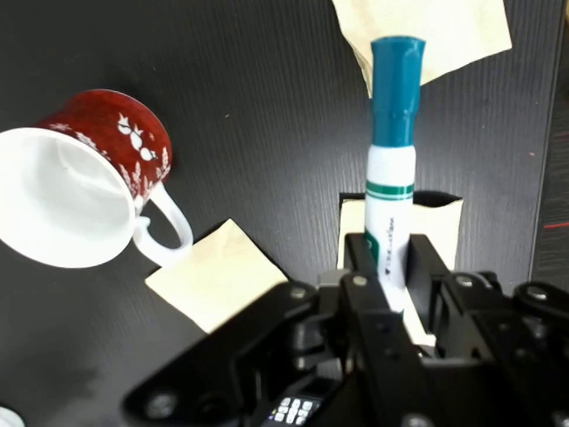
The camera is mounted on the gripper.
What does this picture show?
A robot gripper holds a capped marker above a dark surface where a cup lies on its side among pieces of pale paper.
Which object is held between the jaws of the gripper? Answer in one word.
Marker
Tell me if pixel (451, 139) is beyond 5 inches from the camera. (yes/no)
Yes
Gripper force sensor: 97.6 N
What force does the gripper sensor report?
97.6 N
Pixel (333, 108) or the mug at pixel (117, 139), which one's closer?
The mug at pixel (117, 139)
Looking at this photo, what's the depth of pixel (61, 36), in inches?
12.2 inches
